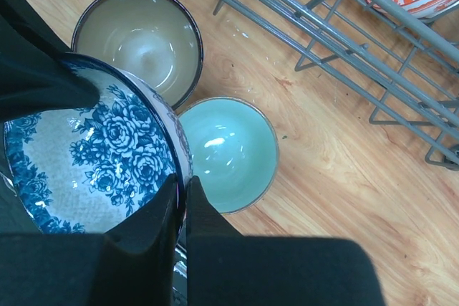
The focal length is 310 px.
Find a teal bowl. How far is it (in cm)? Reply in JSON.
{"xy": [229, 131], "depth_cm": 33.9}
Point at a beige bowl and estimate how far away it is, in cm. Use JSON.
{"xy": [137, 31], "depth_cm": 29.9}
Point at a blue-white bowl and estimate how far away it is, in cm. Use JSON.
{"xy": [94, 156], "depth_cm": 19.8}
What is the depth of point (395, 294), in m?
0.410
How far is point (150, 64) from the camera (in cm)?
30.9
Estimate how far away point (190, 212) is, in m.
0.097
